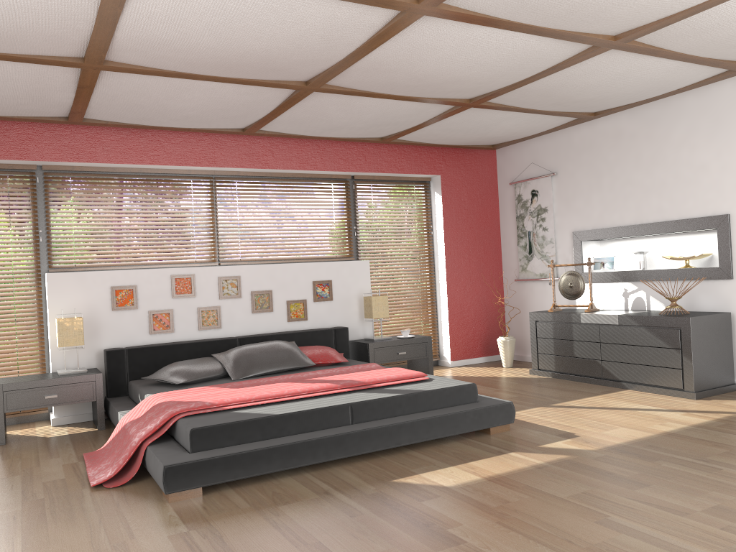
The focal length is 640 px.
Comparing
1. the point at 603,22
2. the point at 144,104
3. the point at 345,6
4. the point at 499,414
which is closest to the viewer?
the point at 345,6

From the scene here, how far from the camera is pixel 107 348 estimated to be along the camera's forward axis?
202 inches

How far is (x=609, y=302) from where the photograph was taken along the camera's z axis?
6.03m

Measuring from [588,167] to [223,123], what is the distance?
346 cm

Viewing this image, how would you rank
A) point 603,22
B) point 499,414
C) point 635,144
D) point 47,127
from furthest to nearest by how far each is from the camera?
point 635,144 > point 47,127 > point 499,414 > point 603,22

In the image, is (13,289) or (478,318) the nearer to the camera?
(13,289)

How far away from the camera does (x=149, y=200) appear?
5661 millimetres

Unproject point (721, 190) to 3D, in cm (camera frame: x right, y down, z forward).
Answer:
(279, -67, 503)

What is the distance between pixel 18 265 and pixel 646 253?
5.44 meters

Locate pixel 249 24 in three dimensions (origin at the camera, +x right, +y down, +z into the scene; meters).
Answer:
(-0.59, -1.26, 3.20)

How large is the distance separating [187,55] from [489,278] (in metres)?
4.56

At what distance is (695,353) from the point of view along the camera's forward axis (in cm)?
473

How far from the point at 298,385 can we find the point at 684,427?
242 cm

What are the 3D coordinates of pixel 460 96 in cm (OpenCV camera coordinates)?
(71, -138, 490)

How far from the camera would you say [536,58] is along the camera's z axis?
4.03m

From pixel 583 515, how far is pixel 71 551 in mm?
2084

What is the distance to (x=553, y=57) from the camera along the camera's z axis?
407 cm

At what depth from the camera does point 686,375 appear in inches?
187

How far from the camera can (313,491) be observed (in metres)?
3.11

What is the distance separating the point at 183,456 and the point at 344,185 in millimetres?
3916

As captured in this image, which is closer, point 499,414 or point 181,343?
point 499,414

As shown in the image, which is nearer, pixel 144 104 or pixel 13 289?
pixel 144 104

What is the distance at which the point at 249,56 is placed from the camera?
362cm
